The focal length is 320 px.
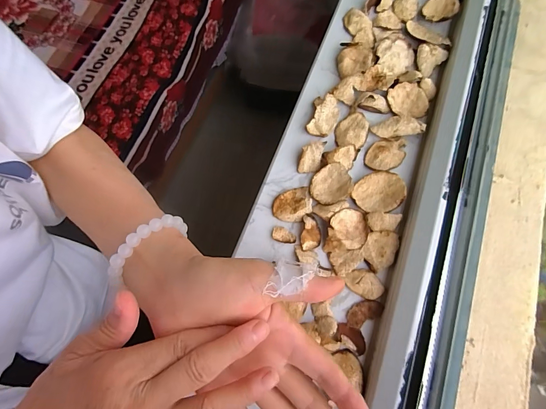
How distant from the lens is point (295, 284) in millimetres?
197

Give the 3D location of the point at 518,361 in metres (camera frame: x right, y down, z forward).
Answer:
(0.252, 0.162, 0.343)

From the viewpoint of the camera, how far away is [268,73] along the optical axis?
114.1cm

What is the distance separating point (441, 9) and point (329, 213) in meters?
0.336

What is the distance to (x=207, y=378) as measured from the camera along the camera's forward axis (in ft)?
0.597

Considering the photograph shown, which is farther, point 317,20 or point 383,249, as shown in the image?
point 317,20

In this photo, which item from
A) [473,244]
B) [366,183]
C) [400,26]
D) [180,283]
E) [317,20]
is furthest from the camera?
[317,20]

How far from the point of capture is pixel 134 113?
2.551ft

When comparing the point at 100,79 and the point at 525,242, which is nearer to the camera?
the point at 525,242

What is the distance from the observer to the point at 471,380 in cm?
32.2

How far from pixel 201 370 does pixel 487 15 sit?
0.492m

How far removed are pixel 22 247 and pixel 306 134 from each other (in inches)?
11.81

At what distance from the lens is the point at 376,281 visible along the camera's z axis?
1.050ft

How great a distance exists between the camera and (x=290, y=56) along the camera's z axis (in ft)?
3.396

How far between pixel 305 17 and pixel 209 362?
1089 millimetres

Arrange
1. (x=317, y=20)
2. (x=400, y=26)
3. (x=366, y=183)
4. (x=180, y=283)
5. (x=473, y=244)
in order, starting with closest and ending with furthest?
(x=180, y=283), (x=473, y=244), (x=366, y=183), (x=400, y=26), (x=317, y=20)

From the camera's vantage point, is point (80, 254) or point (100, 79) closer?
point (80, 254)

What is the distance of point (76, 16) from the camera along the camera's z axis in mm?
872

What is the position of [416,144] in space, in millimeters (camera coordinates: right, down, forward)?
(166, -70, 381)

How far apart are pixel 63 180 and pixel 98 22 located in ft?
2.701

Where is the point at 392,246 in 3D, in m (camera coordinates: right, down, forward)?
(0.121, 0.042, 0.331)

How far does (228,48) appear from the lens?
1.118 meters

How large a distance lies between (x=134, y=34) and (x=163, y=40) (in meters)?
0.079
